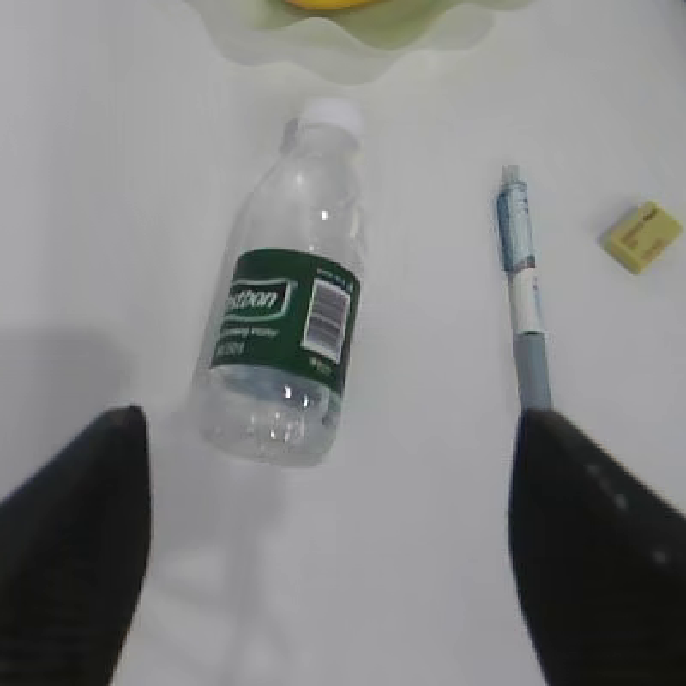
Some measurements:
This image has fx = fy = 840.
(1) If a list named the bottle at x=268, y=395 as the compact one and the eraser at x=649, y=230 as the bulky one, would the list contain an error?
Solution: Yes.
(2) If the camera image were flipped horizontally, on which side of the eraser would the bottle at x=268, y=395 appear, right or left?
Solution: Right.
(3) Turning the camera which way, left or right, would succeed in moving the eraser toward the centre of the frame?
Solution: Right.
